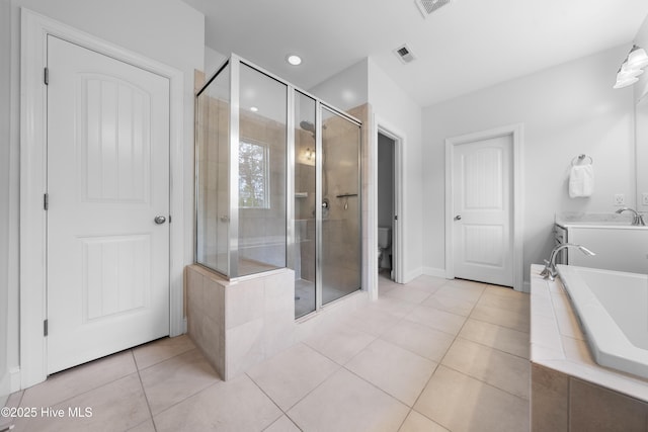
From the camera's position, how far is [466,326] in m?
1.86

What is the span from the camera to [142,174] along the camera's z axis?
5.11 ft

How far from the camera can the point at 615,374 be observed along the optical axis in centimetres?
68

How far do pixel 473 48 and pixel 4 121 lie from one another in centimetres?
351

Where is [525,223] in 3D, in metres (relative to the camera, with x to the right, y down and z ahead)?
(2.40, 0.08, 2.66)

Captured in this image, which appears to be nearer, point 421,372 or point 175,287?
point 421,372

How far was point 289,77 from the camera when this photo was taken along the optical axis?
2760 mm

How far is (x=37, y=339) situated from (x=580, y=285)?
10.2 ft

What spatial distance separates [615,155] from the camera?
2207 millimetres

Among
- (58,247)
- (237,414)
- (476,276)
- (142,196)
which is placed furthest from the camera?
(476,276)

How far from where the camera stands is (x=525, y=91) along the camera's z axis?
104 inches

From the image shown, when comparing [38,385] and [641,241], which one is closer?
[38,385]

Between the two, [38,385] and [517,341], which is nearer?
[38,385]

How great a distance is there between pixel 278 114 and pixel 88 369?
6.76 ft

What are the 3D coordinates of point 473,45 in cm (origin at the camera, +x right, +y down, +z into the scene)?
(146, -168, 219)

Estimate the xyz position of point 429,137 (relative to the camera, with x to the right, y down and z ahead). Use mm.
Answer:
(1600, -1194, 3383)

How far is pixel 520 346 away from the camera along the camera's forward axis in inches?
61.8

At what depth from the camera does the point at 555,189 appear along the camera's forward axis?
2.50 metres

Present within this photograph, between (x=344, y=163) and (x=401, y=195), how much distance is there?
106cm

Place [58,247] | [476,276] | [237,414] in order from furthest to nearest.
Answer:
[476,276] > [58,247] > [237,414]

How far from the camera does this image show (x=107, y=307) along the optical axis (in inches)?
56.9

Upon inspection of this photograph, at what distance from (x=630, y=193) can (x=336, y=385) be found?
3.22m

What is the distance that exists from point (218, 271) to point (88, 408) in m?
0.82
